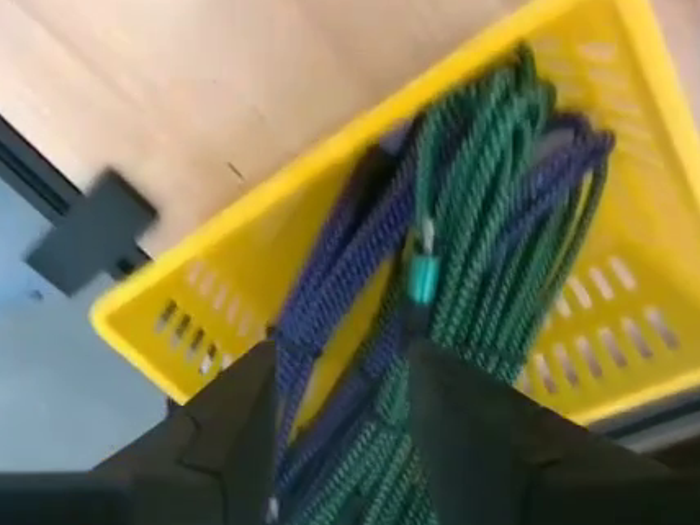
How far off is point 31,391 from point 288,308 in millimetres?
1601

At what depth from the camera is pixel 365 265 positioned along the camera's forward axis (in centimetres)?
15.2

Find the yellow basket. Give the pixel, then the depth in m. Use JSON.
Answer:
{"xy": [689, 293], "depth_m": 0.162}

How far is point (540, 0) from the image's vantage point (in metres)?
0.104

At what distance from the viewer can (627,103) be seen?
12.8 cm

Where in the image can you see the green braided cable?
(488, 219)

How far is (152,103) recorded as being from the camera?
17.5cm

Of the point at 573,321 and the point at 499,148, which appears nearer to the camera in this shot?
the point at 499,148

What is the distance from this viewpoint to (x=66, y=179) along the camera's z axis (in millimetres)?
192

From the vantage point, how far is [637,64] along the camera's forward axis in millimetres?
114

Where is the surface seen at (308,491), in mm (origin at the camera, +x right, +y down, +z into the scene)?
(-13, 69, 157)

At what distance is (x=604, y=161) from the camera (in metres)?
0.142

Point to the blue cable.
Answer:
(341,277)

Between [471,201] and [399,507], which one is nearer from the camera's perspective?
[471,201]

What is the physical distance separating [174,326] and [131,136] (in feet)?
0.228

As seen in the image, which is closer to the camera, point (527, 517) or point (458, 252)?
point (527, 517)

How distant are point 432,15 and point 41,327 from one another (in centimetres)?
142.3

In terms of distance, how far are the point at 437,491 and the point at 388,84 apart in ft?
0.409

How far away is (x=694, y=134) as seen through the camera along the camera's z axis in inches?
4.66

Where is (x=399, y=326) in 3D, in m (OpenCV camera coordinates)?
(0.013, 0.018, 0.149)
